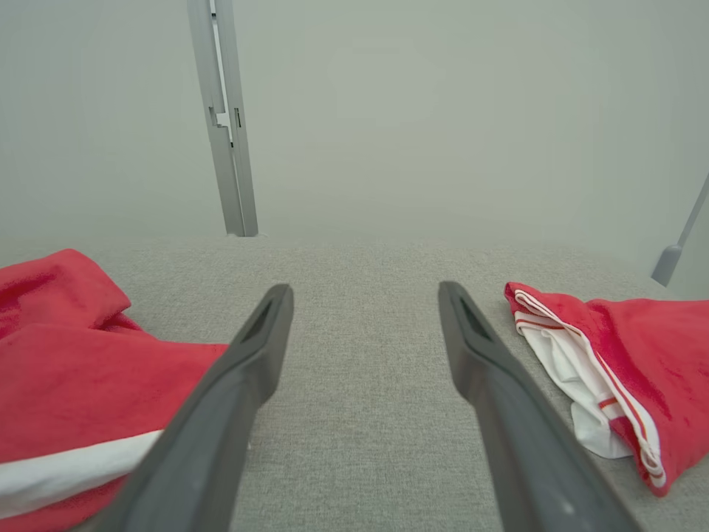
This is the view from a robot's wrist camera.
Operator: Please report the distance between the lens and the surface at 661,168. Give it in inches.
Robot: 28.7 inches
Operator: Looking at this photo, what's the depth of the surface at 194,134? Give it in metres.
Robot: 0.718 metres
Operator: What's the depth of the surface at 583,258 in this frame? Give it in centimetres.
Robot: 46.8 centimetres
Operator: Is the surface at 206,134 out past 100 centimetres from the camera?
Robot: nope
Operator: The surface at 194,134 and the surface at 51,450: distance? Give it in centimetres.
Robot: 66.9 centimetres
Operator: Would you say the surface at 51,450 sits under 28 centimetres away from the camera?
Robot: yep
